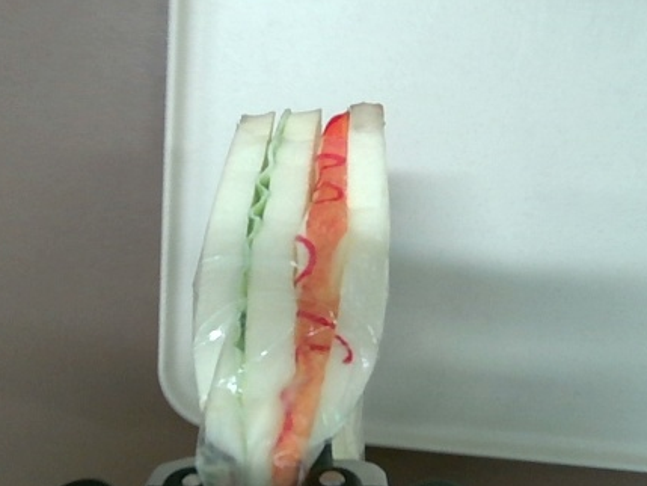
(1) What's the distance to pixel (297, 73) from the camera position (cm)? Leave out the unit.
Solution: 29.9
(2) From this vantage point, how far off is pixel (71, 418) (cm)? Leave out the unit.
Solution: 34.2
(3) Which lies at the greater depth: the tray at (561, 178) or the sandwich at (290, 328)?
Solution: tray
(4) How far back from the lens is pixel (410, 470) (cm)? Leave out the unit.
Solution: 33.4
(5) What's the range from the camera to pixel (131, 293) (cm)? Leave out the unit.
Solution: 32.6
